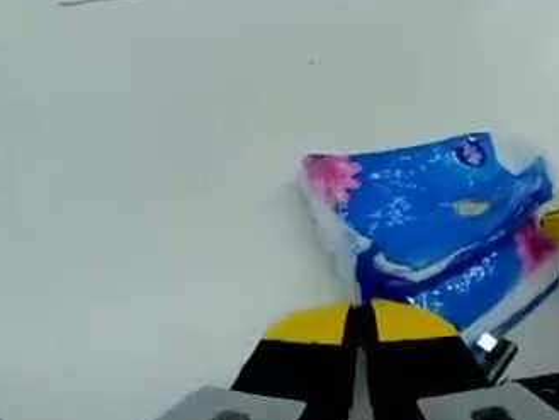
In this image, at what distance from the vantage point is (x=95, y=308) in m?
0.13

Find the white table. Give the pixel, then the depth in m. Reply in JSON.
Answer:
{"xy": [60, 130], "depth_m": 0.163}

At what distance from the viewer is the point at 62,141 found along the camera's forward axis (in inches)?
6.28

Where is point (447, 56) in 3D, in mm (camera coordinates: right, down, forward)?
(138, -126, 256)

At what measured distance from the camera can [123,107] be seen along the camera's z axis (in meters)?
0.18

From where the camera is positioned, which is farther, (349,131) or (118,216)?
(349,131)

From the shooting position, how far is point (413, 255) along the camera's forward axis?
13.1 centimetres

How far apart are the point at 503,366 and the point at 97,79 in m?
0.25

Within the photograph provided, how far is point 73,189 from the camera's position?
14.9cm

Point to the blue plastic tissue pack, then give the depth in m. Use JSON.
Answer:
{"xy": [434, 232], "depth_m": 0.140}

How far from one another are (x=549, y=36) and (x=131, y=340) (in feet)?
1.86

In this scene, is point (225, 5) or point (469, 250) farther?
point (225, 5)

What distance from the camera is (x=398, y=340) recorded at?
87 mm

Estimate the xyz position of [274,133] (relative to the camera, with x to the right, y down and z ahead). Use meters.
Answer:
(-0.003, -0.039, 0.184)

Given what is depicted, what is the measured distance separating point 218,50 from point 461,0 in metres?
0.32

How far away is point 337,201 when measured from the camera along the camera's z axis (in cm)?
14.6

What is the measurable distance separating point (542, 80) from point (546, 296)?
249mm

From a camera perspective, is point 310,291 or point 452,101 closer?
point 310,291

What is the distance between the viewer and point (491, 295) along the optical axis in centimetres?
14.0
